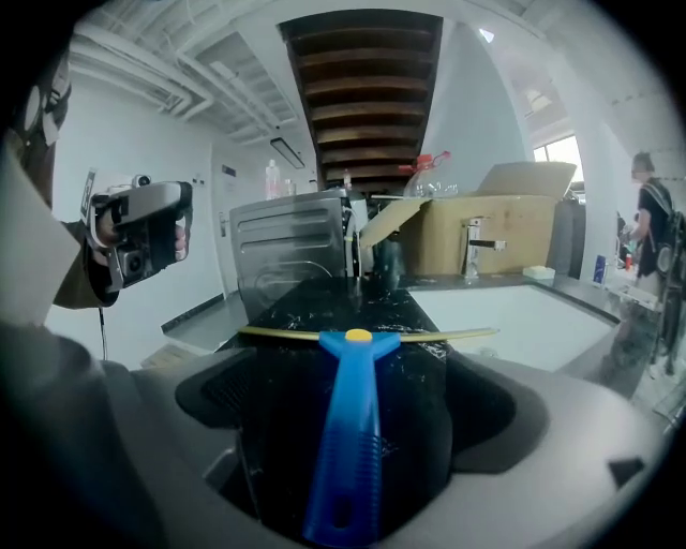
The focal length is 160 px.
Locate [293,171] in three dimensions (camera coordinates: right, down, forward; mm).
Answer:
(-1183, -2330, 3256)

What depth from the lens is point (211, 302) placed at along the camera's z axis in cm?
159.3

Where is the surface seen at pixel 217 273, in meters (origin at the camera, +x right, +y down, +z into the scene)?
(-1.584, 0.014, 1.703)

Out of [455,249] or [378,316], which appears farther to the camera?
[455,249]

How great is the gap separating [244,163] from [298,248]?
103.48 inches

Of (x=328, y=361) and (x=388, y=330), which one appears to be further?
(x=388, y=330)

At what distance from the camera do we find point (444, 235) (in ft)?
1.44

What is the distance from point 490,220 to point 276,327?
0.62 m

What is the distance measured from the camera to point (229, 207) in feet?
6.17

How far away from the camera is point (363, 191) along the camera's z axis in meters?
2.27

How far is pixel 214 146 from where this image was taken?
1450mm

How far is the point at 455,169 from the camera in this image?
116.7cm

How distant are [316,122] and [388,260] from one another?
1.68 meters

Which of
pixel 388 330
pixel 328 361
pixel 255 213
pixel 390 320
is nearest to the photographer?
pixel 328 361

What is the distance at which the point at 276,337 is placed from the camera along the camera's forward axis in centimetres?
19.5

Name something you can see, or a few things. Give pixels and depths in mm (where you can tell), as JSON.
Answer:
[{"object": "cardboard box", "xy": [504, 231]}, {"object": "steel appliance", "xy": [287, 252], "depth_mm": 618}, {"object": "thin yellow blade", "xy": [429, 336], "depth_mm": 173}, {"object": "faucet", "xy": [474, 246], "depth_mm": 377}, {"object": "blue ribbed handle", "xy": [348, 430]}, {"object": "white basin", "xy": [504, 312]}]

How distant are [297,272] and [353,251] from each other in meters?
0.24

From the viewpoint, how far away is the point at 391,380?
127mm
